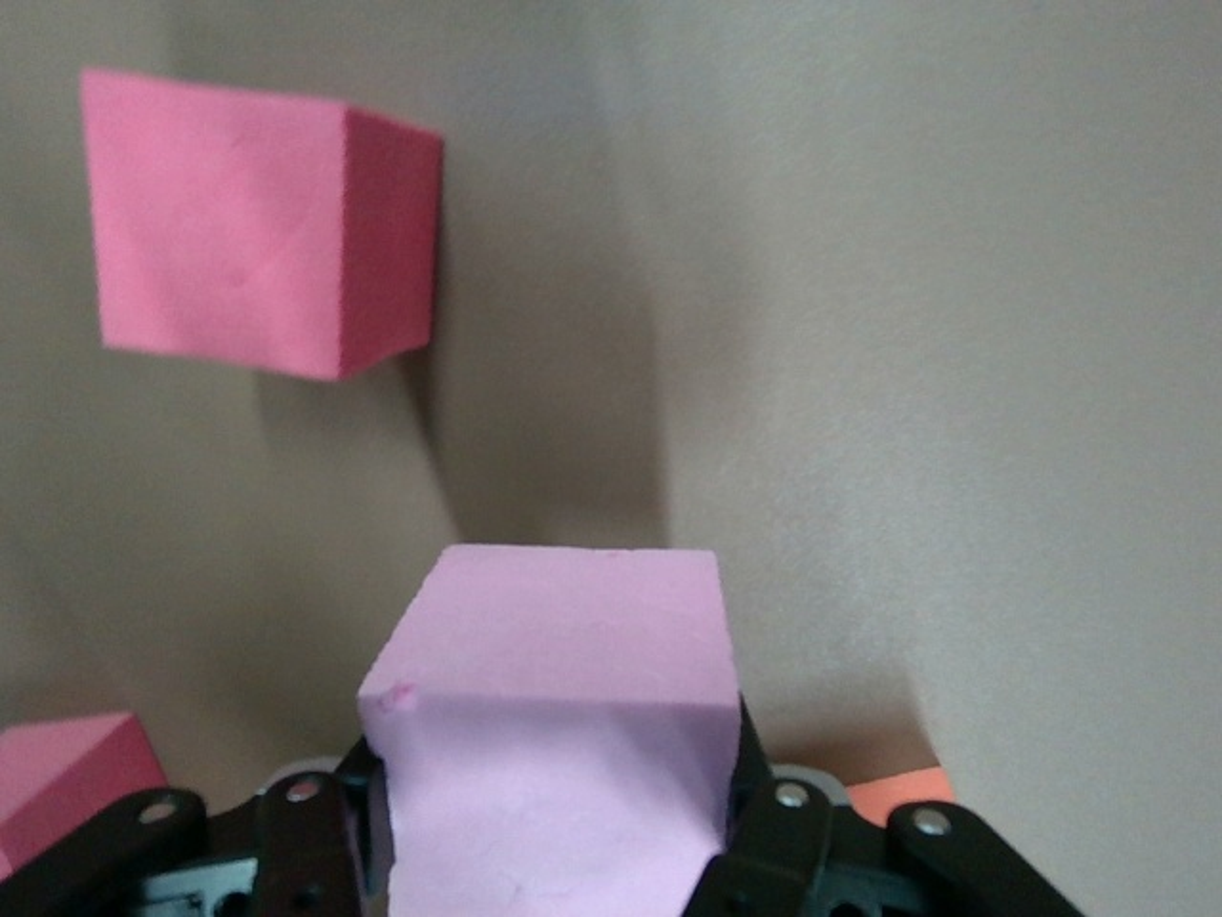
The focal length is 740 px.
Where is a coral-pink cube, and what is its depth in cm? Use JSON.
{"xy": [249, 220], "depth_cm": 16.1}
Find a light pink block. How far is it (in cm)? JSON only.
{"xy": [566, 746], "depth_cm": 11.8}
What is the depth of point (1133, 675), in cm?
23.0
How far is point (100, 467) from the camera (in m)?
0.254
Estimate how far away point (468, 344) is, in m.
0.224
